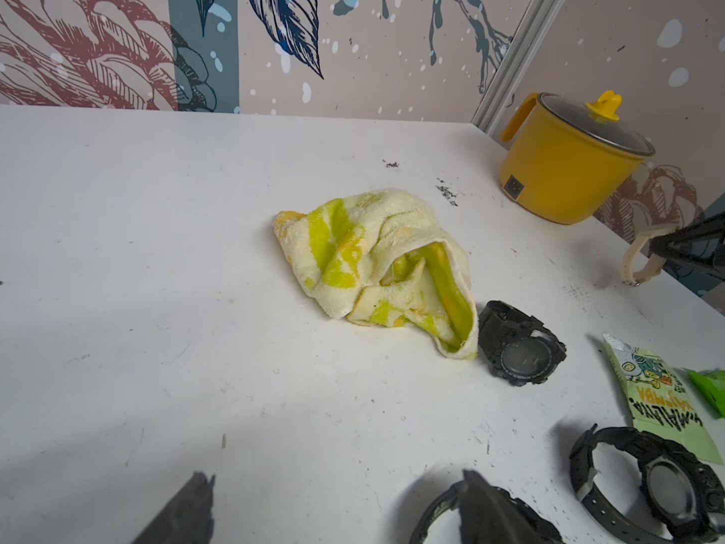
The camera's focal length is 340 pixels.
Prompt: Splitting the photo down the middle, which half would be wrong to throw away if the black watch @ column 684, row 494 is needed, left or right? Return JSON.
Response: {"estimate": "right"}

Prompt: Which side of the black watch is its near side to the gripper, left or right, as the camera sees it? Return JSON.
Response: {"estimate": "left"}

